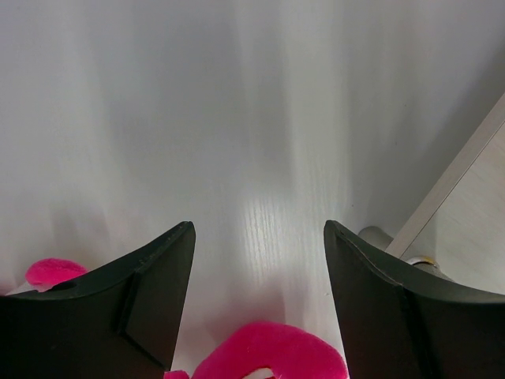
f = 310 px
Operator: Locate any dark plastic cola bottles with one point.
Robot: dark plastic cola bottles not visible
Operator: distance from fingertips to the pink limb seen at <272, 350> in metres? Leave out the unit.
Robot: 0.115
